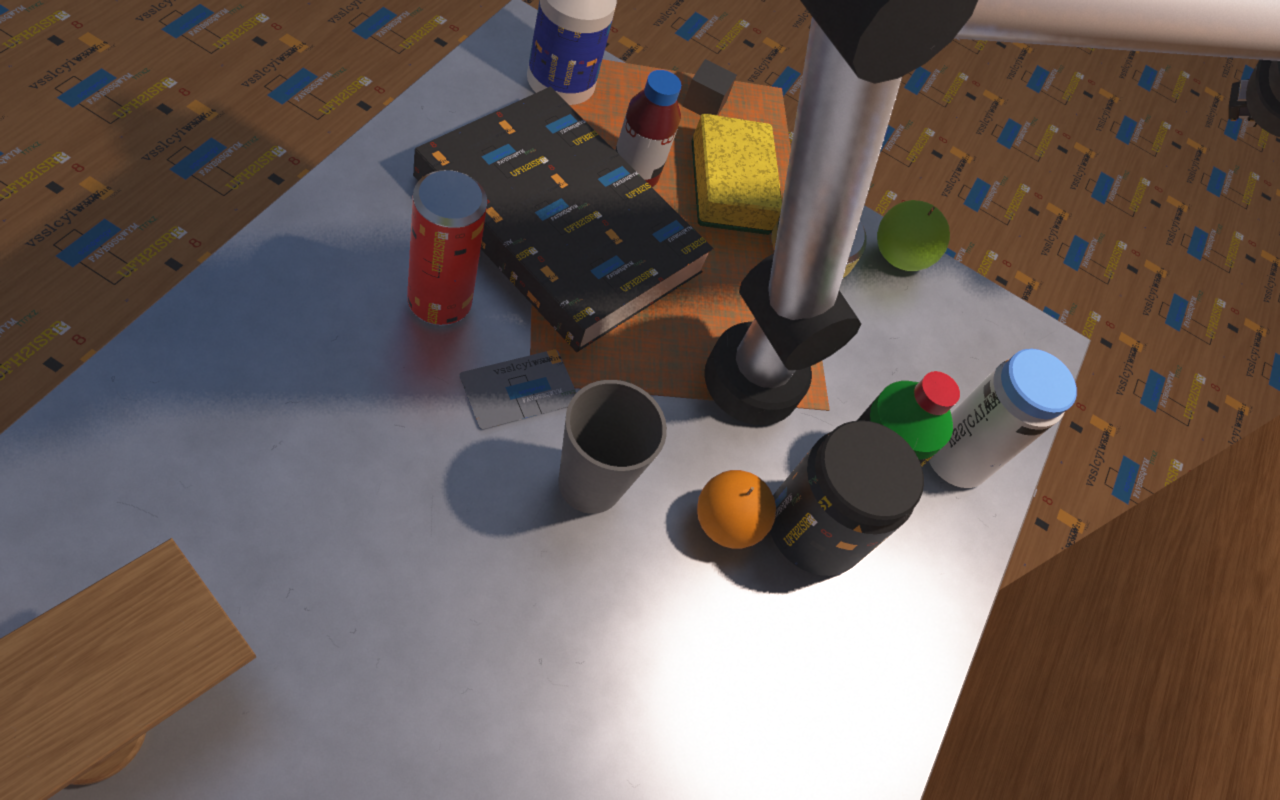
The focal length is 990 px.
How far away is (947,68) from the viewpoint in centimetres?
215.8

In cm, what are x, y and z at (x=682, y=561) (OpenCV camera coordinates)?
(3.3, 12.4, 76.2)

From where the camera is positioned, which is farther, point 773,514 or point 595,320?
point 595,320

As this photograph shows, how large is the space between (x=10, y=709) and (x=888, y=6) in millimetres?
561

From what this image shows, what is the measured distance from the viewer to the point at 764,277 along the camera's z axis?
745mm

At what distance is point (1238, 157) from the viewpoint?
7.358ft

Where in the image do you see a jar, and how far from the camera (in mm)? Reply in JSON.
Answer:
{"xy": [846, 497], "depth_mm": 692}

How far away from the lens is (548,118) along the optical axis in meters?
0.911

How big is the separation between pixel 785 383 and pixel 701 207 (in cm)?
20.7

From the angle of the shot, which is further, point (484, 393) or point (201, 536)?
point (484, 393)

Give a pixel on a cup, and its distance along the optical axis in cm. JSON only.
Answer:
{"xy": [609, 438], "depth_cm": 76.3}

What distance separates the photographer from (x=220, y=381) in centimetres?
74.8

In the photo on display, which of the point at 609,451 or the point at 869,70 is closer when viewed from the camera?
the point at 869,70

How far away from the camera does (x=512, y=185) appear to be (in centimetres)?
86.2

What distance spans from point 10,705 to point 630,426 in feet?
1.366

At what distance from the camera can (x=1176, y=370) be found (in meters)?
1.857

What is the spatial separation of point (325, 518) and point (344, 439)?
6.5 cm

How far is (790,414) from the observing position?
845mm

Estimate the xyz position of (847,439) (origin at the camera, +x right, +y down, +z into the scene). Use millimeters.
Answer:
(150, 29, 717)
